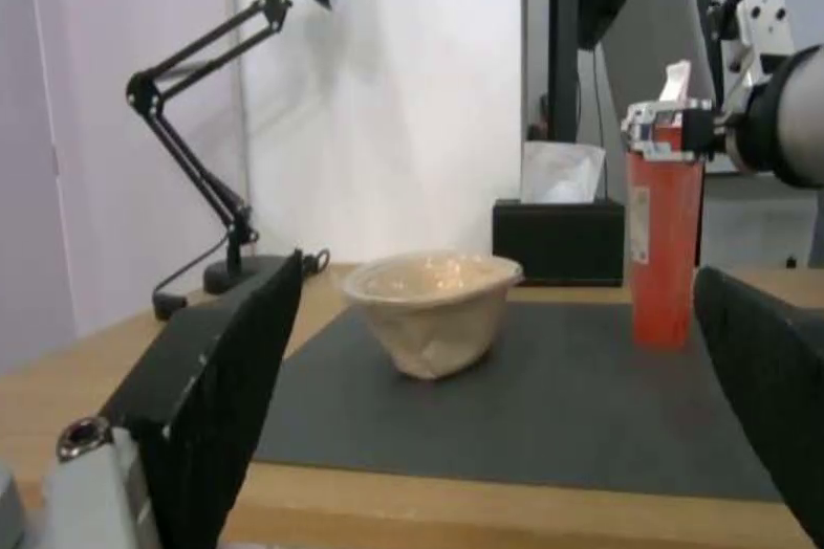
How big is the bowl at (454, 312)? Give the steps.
True size ≈ 13.6 cm
Edges: (412, 253), (484, 353)
Size in the image = √((484 − 412)² + (353 − 253)²) = 123 px
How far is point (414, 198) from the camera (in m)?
0.957
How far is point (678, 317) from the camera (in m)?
0.518
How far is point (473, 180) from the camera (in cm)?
93.5
